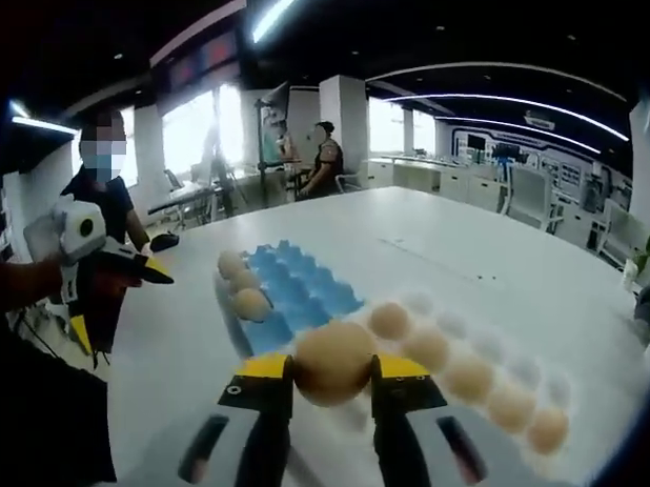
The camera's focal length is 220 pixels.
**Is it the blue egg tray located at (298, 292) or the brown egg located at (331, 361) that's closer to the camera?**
brown egg

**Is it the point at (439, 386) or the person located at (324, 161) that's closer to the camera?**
point at (439, 386)

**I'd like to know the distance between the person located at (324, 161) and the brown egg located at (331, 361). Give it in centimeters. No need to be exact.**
227

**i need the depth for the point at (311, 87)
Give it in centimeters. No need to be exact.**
430

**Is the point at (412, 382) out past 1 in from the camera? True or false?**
True

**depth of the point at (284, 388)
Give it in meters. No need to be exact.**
0.07

